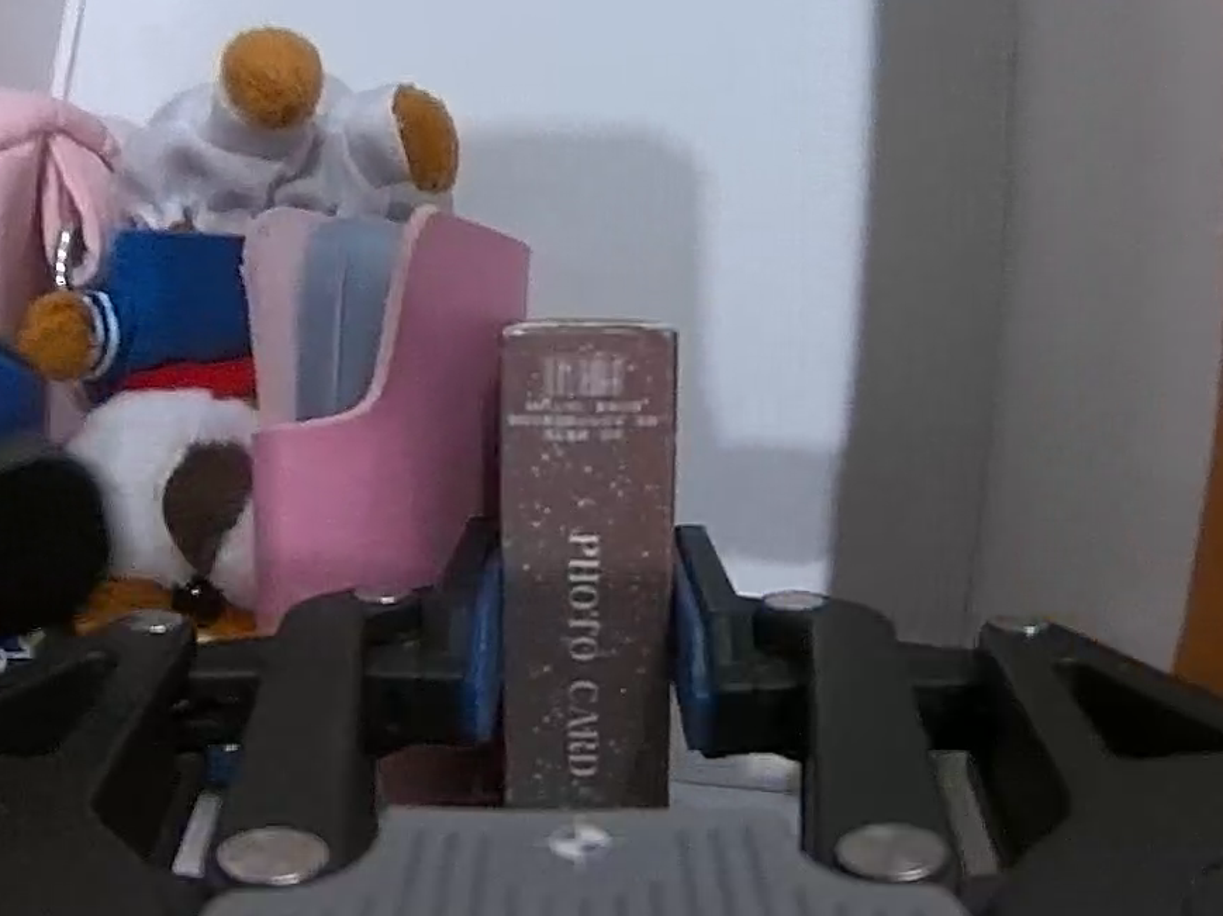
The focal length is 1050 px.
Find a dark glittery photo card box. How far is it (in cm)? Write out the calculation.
Pixel: (590, 550)
Opposite edges: (502, 564), (674, 566)
Size in pixels = √((674 − 502)² + (566 − 564)²) = 172 px
Physical size ≈ 1.9 cm
Depth = focal length × physical size / size in pixels = 1050 × 1.9 / 172 = 11.6 cm
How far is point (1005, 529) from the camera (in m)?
0.175
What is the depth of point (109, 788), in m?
0.064
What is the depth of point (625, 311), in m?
0.202
